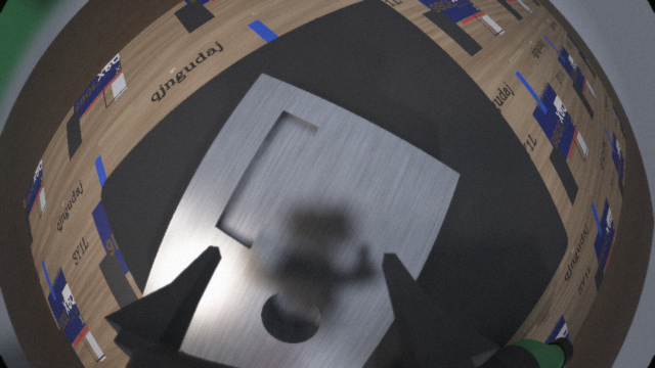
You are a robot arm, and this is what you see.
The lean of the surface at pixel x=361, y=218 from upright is 90 deg.
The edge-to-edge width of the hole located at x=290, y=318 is 2.8 cm.
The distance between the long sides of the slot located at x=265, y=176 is 2.1 cm.
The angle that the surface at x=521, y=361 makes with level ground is 70 deg.
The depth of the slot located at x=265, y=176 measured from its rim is 0.6 cm.
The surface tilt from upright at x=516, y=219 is 90 deg.
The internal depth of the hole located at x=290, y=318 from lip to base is 1.9 cm.
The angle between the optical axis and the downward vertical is 10 deg.
